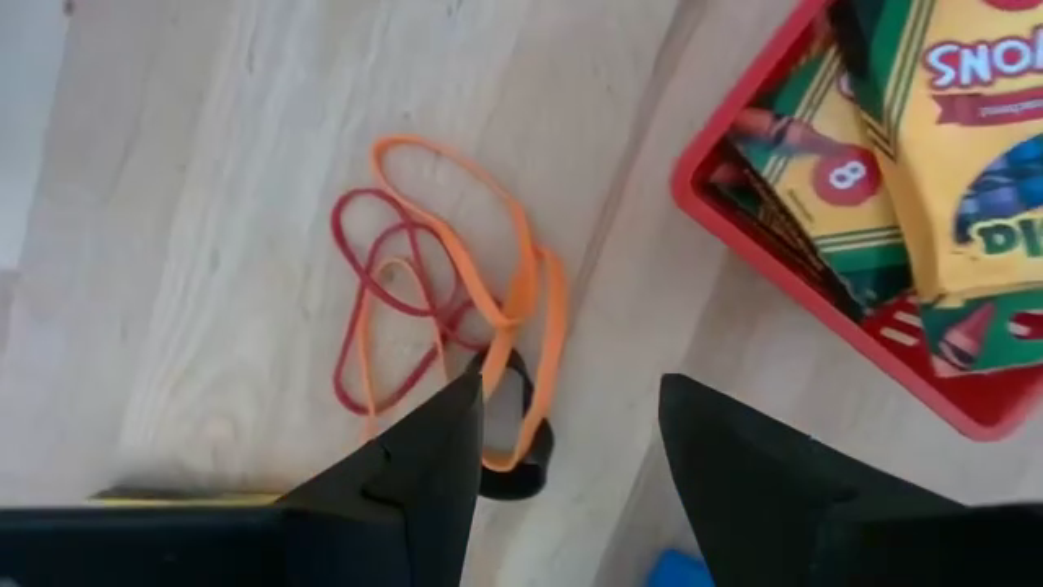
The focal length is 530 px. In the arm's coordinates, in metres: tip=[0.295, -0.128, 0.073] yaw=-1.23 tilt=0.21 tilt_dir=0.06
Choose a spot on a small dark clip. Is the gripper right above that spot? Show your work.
Small dark clip: pixel (514, 478)
Spot straight below the gripper: (543, 320)
Offset right in the picture ~ -0.011 m
Offset up in the picture ~ -0.053 m
Picture right, in the arm's axes = (cos(yaw), sin(yaw)) = (cos(-1.23), sin(-1.23)) = (0.334, -0.942)
Picture up, in the arm's axes = (-sin(yaw), cos(yaw)) = (0.942, 0.334)
Move = offset right * picture right + offset up * picture up = -0.011 * (0.334, -0.942) + (-0.053) * (0.942, 0.334) = (-0.054, -0.007) m
New position = tip + move = (0.295, -0.128) + (-0.054, -0.007) = (0.241, -0.135) m
Length of the move = sqrt((-0.054)**2 + (-0.007)**2) = 0.054 m
Lined up (within 0.02 m)? 0.054 >= 0.02, so no
